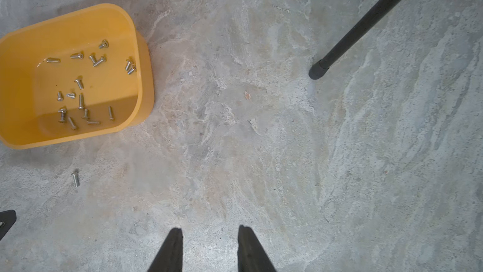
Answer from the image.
What is the Euclidean distance from the gripper fingertips to the shallow yellow plastic storage box near (26, 81)?
a. 165 mm
b. 268 mm
c. 434 mm
d. 704 mm
c
